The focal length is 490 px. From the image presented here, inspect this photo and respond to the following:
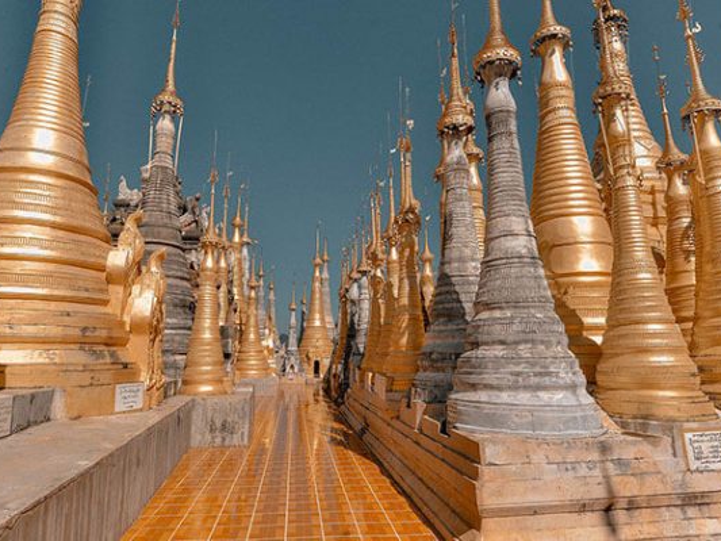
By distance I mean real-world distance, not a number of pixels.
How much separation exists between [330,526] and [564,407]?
11.4 ft

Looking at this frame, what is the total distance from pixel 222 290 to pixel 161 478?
53.0 feet

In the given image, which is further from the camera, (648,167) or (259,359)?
(259,359)

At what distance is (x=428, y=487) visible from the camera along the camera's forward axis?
23.1ft

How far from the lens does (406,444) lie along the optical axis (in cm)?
856

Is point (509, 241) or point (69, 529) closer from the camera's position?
point (69, 529)

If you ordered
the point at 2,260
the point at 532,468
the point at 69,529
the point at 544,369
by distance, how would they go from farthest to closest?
1. the point at 2,260
2. the point at 544,369
3. the point at 532,468
4. the point at 69,529

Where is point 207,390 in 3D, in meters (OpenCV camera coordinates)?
(-3.92, 3.07, 12.31)

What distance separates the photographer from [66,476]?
408 cm

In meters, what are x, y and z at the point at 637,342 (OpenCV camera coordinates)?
(4.41, 1.15, 7.88)

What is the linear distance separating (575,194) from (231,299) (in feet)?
92.2

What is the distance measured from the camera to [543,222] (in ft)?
38.2

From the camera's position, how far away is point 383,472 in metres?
9.55

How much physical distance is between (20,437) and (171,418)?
316cm

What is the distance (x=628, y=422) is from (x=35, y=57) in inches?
506

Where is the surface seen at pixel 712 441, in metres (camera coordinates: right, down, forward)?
(4.25, 2.07, 6.03)

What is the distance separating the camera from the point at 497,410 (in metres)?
6.21

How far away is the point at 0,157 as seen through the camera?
870cm

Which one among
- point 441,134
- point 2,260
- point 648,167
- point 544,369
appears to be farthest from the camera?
point 648,167

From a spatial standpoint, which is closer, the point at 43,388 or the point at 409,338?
the point at 43,388

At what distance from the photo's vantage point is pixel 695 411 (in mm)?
7419

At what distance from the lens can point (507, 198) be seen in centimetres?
756

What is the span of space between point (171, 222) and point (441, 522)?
13844mm
